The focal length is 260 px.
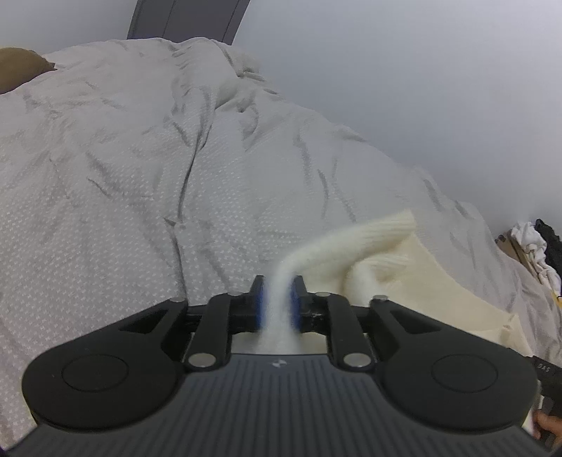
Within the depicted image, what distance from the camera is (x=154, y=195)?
0.799 ft

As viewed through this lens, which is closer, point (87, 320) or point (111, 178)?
point (87, 320)

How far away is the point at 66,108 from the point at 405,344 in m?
0.50

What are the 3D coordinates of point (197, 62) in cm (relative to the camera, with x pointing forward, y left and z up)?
(48.3, 18.1, 34.7)

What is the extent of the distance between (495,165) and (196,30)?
163.7 centimetres

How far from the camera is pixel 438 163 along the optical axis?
3.000ft

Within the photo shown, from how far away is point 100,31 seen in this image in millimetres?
1123

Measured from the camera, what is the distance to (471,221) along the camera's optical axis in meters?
0.57

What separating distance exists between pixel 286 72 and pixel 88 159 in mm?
1041

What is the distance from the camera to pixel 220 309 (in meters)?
0.09

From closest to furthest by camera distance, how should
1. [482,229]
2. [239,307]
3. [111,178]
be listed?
1. [239,307]
2. [111,178]
3. [482,229]

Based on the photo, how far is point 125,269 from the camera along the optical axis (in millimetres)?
179

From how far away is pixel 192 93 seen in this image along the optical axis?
384 millimetres

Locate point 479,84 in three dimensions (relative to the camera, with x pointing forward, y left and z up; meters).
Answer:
(0.681, -0.755, 0.517)

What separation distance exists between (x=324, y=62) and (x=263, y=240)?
100.3 centimetres

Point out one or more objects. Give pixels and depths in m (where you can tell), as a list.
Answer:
- grey bed cover [123,193]: 0.228 m
- brown pillow [17,66]
- cream knit sweater [403,266]

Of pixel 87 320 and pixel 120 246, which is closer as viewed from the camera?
pixel 87 320

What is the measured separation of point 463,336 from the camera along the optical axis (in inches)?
2.34
